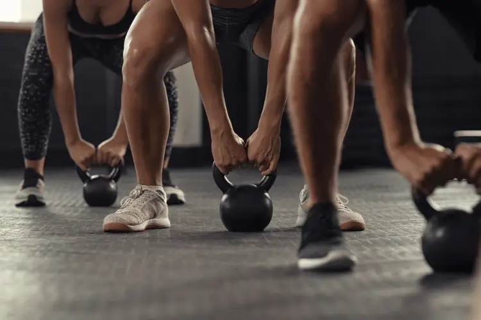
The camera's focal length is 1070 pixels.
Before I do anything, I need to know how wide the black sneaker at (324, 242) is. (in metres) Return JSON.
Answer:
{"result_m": 0.12}
